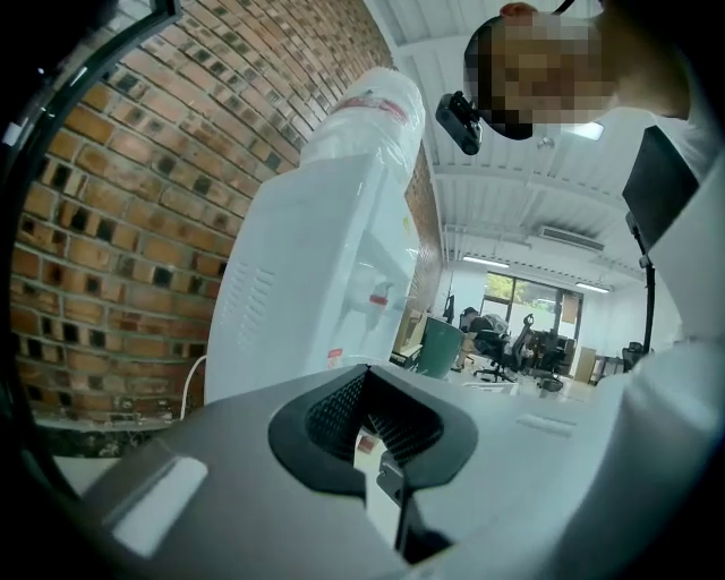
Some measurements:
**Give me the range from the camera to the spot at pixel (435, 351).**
4.4 ft

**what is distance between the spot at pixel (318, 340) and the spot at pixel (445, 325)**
4.3 ft

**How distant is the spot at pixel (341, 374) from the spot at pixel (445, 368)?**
5.5 ft

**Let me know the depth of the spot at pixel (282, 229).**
0.7 ft

